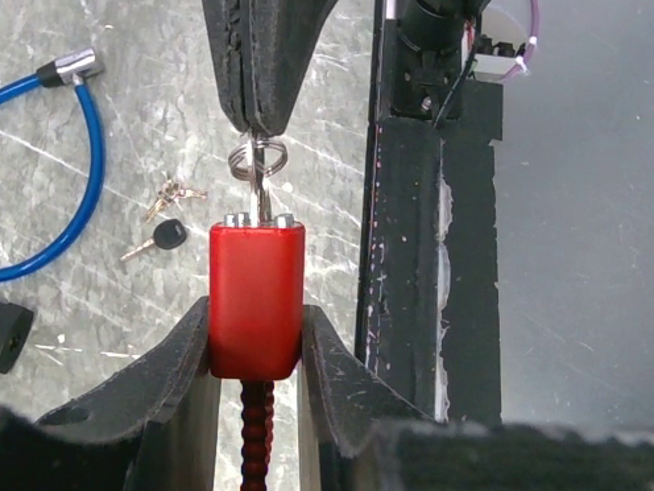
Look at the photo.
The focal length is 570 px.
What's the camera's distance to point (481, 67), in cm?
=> roughly 59.7 centimetres
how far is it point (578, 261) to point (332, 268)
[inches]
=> roughly 8.9 inches
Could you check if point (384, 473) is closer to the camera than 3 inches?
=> yes
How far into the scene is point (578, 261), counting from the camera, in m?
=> roughly 0.540 metres
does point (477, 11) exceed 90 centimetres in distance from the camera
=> no
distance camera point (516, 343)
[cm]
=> roughly 50.9 centimetres
